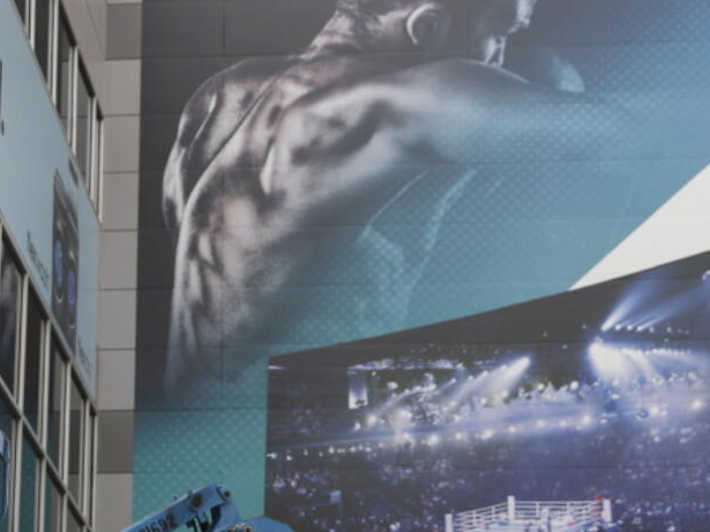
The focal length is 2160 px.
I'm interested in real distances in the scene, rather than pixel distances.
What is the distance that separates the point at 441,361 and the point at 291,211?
2.83 metres

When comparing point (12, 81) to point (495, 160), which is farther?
point (495, 160)

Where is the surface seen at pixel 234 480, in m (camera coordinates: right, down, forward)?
(-1.55, 2.77, 27.85)

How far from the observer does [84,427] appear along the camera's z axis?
27251mm

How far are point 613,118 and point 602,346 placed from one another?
3136 mm

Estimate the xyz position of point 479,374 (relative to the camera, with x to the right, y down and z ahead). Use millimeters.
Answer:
(1604, 1398, 27960)

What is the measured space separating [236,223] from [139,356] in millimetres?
2182

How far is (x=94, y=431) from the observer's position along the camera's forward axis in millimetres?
27973

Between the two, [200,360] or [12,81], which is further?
[200,360]

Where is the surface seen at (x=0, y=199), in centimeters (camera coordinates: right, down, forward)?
(-351, -66, 2129)

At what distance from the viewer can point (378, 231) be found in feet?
93.8

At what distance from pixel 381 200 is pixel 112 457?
490 cm

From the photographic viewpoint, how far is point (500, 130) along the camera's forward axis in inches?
1136

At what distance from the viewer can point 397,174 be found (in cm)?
2878

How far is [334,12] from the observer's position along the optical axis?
2953cm

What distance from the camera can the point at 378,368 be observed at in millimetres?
28142

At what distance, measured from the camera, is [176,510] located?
14.3 metres

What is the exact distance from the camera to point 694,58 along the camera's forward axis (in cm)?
2912

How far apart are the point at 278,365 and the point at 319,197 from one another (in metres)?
2.32

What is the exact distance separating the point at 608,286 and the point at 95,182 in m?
6.92

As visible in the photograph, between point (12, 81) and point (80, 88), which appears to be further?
point (80, 88)
